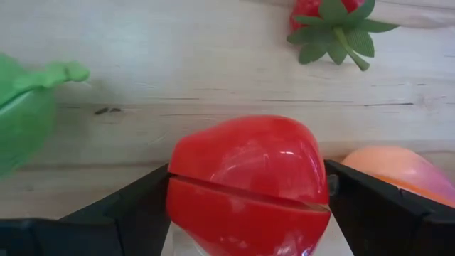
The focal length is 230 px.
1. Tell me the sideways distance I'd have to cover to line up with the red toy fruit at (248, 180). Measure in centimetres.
Left by 0.4 centimeters.
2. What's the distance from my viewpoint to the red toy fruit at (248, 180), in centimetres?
Approximately 7.4 centimeters.
